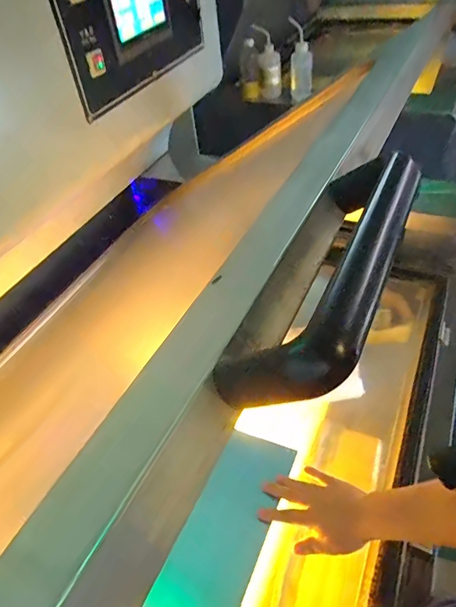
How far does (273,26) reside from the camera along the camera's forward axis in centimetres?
129.0

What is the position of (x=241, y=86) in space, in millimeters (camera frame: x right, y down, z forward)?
(47, -752, 1505)

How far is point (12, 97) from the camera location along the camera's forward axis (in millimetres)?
878

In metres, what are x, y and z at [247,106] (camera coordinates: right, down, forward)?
(0.071, -0.702, 1.550)

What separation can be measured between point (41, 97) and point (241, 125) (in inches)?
35.39

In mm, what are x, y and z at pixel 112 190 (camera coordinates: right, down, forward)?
(-263, -258, 995)

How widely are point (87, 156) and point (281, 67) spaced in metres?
0.779

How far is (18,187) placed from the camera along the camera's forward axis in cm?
98.4

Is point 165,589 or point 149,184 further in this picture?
point 149,184

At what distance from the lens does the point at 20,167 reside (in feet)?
3.145

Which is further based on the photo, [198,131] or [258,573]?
[198,131]

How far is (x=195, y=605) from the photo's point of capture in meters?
0.894

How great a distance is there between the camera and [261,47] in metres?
1.360

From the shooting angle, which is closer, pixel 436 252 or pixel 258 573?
pixel 258 573

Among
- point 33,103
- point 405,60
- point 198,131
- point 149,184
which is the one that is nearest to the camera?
point 405,60

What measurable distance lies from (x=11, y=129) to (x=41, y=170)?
0.096m

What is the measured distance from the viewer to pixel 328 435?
0.878 meters

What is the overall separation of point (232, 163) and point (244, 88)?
72.7cm

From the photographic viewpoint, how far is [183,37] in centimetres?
86.1

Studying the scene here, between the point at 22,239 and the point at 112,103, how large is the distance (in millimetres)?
454

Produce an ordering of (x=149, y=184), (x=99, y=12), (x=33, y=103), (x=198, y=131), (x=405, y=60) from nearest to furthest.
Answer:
(x=405, y=60), (x=99, y=12), (x=33, y=103), (x=149, y=184), (x=198, y=131)

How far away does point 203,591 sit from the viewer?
0.905 metres

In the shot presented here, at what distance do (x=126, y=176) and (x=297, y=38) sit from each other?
713 millimetres
